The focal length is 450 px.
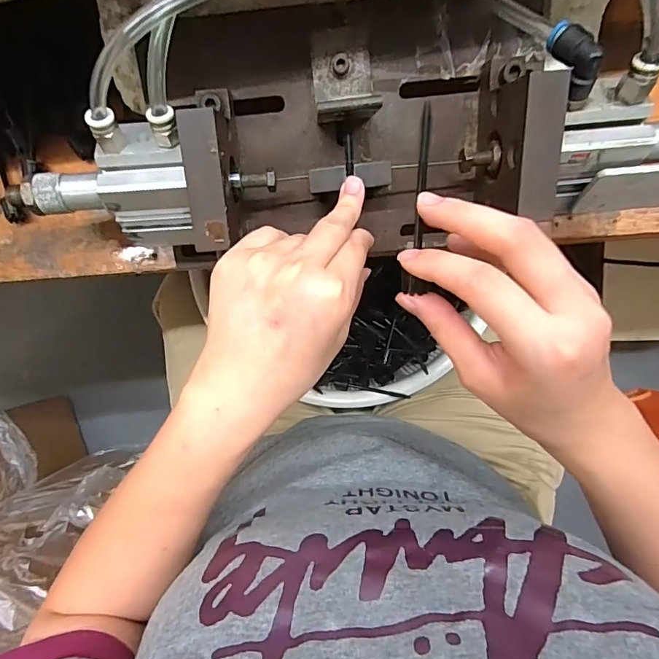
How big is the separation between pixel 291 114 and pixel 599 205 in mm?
197

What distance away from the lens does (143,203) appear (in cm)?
25.7

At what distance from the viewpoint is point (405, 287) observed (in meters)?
0.239

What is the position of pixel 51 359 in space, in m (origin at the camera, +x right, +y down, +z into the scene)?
(-0.676, 0.075, 1.039)

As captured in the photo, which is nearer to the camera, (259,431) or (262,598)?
(262,598)

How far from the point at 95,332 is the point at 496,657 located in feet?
3.486

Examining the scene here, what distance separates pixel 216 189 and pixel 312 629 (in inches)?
8.43

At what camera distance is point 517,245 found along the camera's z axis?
0.192m

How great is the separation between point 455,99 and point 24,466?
32.98 inches

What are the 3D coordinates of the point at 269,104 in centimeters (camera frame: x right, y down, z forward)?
(-4.0, -14.2, 29.3)

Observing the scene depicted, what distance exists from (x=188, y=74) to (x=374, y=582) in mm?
305

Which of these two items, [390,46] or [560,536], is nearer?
[560,536]

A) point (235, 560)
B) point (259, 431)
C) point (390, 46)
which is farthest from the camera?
point (390, 46)

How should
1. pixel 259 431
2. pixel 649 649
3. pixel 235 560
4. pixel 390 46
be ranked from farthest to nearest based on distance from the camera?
pixel 390 46 > pixel 259 431 > pixel 235 560 > pixel 649 649

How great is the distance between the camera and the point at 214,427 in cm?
22.3

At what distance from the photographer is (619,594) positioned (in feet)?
0.616

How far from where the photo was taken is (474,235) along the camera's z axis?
0.201 meters

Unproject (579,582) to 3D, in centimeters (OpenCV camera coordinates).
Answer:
(10.6, 10.9, 19.0)

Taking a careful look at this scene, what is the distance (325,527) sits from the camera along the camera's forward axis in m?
0.225

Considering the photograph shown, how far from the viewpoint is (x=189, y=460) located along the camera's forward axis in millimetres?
229

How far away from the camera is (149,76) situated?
22.7 cm

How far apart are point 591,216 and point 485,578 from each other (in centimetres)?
27.5

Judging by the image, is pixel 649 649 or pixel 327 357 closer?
pixel 649 649
